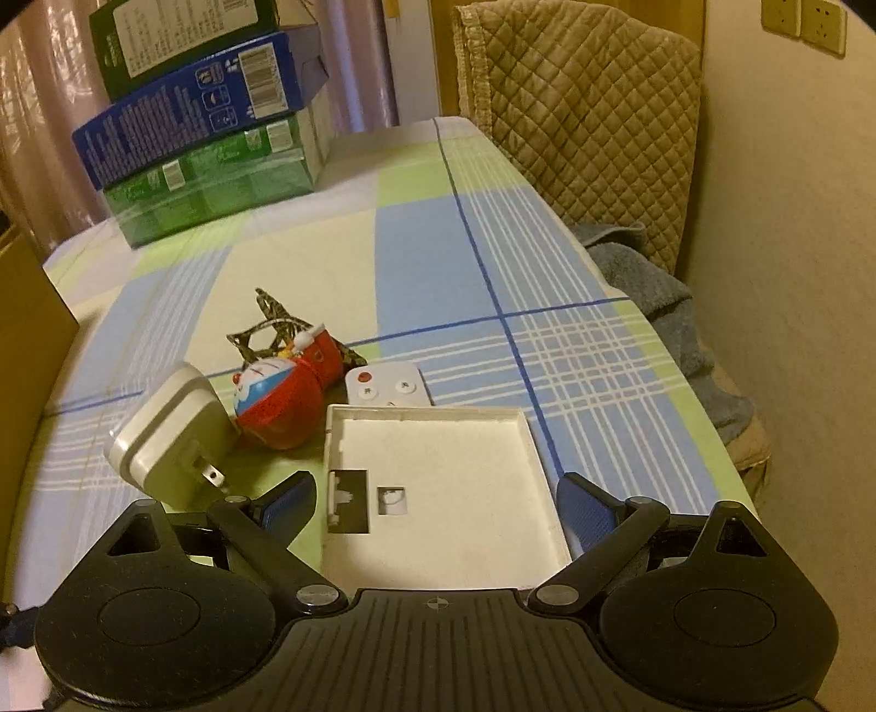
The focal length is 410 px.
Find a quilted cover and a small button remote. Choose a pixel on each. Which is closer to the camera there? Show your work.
Quilted cover: at (592, 110), depth ≈ 48.9 cm
Small button remote: at (382, 386), depth ≈ 20.5 cm
Depths: 20.5 < 48.9
Closer to the camera: small button remote
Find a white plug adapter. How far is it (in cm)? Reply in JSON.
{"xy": [169, 438], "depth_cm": 14.6}
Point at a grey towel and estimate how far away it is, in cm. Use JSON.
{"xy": [657, 285], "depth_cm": 52.5}
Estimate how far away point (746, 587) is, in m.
0.047
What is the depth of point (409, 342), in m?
0.241
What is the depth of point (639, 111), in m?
0.485
